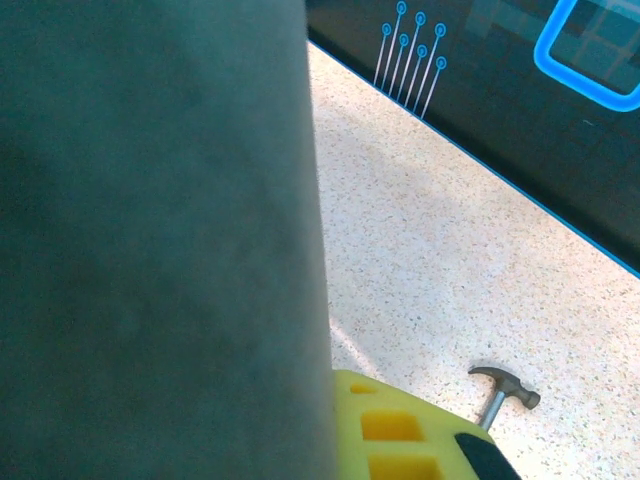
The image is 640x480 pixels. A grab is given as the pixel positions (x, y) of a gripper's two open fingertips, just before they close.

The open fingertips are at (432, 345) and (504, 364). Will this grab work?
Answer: No

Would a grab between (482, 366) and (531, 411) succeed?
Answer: No

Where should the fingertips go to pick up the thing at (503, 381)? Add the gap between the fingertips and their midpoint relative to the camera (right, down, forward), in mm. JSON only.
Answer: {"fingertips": [[497, 352], [524, 431]], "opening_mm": 76, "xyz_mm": [186, 145, 385]}

